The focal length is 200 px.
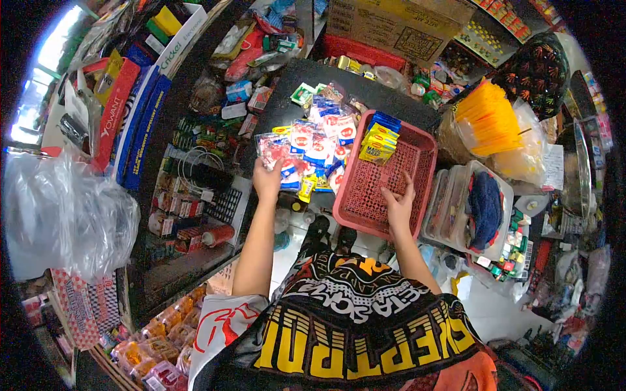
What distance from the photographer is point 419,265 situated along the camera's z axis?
32.9 cm

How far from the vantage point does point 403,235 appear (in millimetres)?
355

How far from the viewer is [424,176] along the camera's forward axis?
0.456 metres

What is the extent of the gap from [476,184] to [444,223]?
0.113 metres

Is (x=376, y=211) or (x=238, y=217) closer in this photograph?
(x=376, y=211)

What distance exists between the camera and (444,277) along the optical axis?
3.058 ft

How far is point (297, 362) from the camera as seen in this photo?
0.435 ft

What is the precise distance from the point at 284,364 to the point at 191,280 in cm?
42.6

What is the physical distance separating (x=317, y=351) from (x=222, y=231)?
544mm

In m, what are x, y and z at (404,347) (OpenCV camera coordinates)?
(0.090, 0.146, 0.140)

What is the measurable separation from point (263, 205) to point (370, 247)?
94.5 centimetres

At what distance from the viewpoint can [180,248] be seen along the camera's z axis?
47.2 centimetres

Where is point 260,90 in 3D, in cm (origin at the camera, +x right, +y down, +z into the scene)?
(-16.5, -34.0, 55.0)

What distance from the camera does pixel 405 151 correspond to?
502 millimetres

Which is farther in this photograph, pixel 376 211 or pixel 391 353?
pixel 376 211

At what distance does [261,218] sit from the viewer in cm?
37.0

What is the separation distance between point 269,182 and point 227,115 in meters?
0.349

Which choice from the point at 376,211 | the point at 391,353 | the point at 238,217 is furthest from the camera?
the point at 238,217

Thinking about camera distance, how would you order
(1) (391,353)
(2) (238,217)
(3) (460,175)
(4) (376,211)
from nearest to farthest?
1. (1) (391,353)
2. (3) (460,175)
3. (4) (376,211)
4. (2) (238,217)

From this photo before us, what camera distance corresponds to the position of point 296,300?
20.2 cm

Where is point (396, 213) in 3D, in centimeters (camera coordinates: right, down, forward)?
(16.4, 2.9, 36.7)

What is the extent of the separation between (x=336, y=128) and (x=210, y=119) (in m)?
0.474
